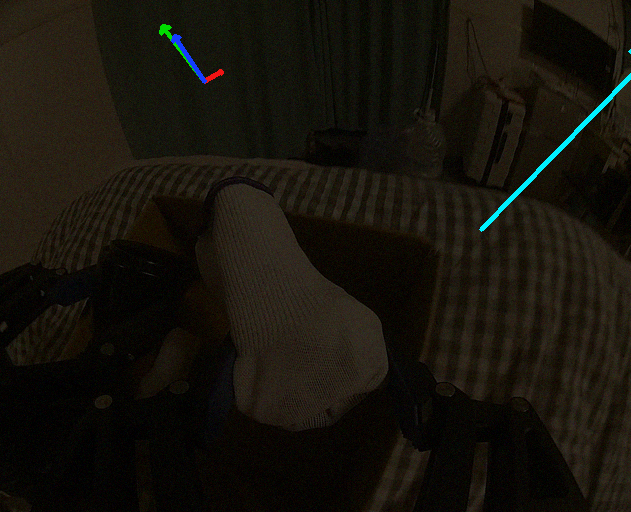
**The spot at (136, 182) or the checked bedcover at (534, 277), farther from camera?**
The spot at (136, 182) is farther.

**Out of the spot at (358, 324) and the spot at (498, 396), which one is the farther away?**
The spot at (498, 396), it's more distant.

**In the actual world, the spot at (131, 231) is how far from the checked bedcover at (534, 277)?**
That's roughly 35.9 cm.

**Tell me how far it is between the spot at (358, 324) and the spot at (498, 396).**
The distance is about 17.1 cm.

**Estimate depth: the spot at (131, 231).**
Approximately 19.5 cm.

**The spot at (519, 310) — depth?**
It's 18.1 cm away.

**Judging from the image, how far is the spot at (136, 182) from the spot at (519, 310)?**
Just about 46.0 cm.

